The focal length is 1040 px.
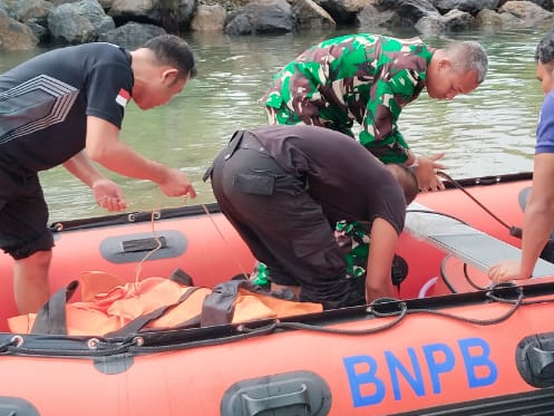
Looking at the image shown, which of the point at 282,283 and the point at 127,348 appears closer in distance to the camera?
the point at 127,348

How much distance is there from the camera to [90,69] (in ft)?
11.6

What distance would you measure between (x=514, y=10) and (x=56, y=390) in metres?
15.9

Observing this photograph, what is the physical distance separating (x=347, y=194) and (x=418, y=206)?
1095 millimetres

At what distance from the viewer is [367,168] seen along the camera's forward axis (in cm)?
352

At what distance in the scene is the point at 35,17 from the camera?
15.3 m

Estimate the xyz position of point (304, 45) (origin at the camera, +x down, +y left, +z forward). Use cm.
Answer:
(-232, -40, 1475)

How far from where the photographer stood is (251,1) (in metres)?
17.0

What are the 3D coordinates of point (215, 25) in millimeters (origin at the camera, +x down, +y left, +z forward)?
(-2889, 960, 16472)

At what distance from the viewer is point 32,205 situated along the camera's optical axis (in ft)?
12.5

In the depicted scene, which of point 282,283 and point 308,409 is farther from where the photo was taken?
point 282,283

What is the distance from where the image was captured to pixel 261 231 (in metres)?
3.58

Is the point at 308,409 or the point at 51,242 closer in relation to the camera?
the point at 308,409

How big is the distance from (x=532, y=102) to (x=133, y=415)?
739cm

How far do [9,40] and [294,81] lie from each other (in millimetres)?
11191

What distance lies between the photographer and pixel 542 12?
695 inches

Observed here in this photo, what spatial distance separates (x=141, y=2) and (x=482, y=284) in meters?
12.9

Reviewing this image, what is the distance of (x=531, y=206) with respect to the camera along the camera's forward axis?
3.14 metres

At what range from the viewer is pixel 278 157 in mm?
3405

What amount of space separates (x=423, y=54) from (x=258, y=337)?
1.32m

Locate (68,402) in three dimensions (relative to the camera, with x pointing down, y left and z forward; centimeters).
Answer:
(54, 58, 297)

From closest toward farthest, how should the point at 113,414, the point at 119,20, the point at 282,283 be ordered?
the point at 113,414 < the point at 282,283 < the point at 119,20

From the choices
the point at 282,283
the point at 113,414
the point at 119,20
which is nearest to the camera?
the point at 113,414
